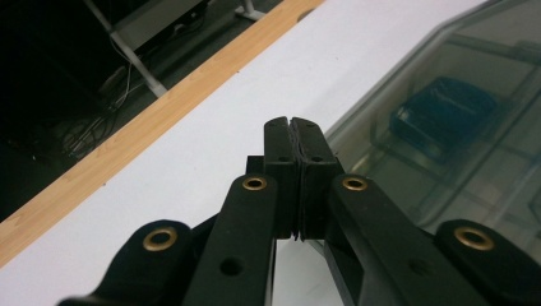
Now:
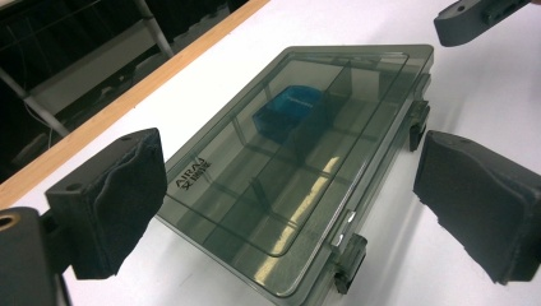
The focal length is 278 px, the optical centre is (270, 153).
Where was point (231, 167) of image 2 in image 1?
[358, 168]
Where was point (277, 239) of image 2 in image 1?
hidden
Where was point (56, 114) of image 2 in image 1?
[136, 49]
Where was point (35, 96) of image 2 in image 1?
[119, 31]
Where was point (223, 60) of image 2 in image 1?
[338, 24]
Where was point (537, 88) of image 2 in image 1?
out of view
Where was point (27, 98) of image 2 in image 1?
[112, 33]
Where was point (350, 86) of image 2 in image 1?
[529, 89]
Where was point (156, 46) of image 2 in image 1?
out of view
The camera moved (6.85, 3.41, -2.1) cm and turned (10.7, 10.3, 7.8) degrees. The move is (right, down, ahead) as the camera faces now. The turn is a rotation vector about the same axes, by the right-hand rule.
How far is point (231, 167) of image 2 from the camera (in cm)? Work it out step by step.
Same point in image 1: (358, 168)
Lens distortion: small
Corrected for the turn = (358, 168) rotated by (-10.7, -10.3, -7.8) degrees = (312, 211)
Shift in x = 312 − 231 = 81 px
Pixels from centre = 312 − 270 = 42 px
Depth = (focal length × move right − pixels from centre × move ahead) ÷ shift = (278 × 6.85 − 42 × (-2.1)) ÷ 81 = (1904.3 − (-88.2)) ÷ 81 = 1992.5 ÷ 81 = 24.6 cm
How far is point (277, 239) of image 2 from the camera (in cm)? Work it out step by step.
Same point in image 1: hidden, so can't triangulate
Depth ≈ 19.0 cm
